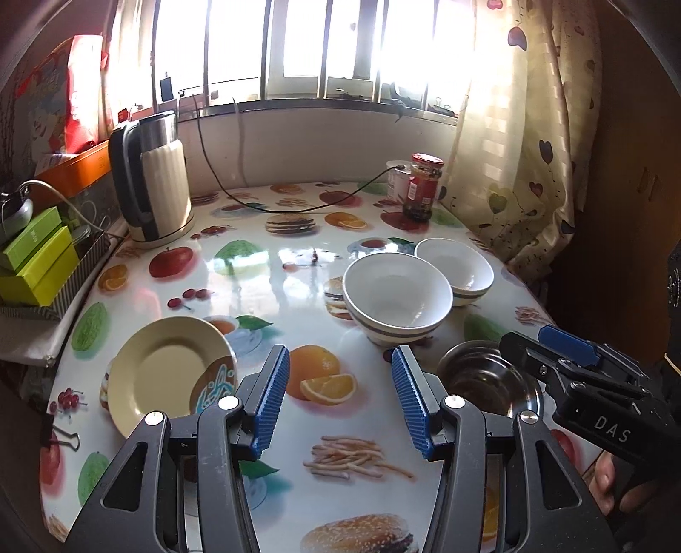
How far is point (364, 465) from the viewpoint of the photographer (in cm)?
18.5

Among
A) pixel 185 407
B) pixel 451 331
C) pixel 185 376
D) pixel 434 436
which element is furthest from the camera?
pixel 451 331

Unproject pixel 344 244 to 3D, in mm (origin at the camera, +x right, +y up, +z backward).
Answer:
(9, 67, -428)

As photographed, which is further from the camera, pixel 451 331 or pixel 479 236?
pixel 479 236

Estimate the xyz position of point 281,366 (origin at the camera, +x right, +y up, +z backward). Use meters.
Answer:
(-0.024, -0.035, -0.107)

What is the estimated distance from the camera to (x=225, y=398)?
80 millimetres

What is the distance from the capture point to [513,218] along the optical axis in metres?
0.548

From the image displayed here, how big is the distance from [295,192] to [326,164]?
0.116 meters

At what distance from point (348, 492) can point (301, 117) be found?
684 mm

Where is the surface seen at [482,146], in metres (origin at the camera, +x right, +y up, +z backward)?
(0.353, 0.339, -0.502)

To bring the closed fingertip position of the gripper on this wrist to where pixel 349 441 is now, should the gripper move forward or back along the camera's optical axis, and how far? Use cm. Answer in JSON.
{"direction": "forward", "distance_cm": 7.1}

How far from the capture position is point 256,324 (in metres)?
0.291

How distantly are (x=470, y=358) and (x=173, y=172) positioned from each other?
51.2 cm

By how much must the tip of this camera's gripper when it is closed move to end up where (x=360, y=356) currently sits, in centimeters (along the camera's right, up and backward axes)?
(2.4, -4.2, -14.1)

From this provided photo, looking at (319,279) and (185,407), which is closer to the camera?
(185,407)

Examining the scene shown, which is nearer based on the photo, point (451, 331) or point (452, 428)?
point (452, 428)

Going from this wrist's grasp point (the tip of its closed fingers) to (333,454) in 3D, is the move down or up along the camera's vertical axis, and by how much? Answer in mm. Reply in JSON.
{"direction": "down", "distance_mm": 111}

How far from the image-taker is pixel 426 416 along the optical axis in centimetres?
7.1

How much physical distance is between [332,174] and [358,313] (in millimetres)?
522

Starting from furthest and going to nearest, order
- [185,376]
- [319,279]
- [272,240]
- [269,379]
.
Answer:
[272,240] → [319,279] → [185,376] → [269,379]

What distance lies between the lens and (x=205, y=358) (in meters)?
0.221

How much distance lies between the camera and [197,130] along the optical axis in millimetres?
478

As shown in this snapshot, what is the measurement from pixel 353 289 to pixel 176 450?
8.62 inches

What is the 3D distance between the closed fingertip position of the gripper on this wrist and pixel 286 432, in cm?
12.9

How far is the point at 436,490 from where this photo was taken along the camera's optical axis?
16.3 centimetres

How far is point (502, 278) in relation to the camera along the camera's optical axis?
1.276ft

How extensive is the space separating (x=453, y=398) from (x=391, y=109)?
687 millimetres
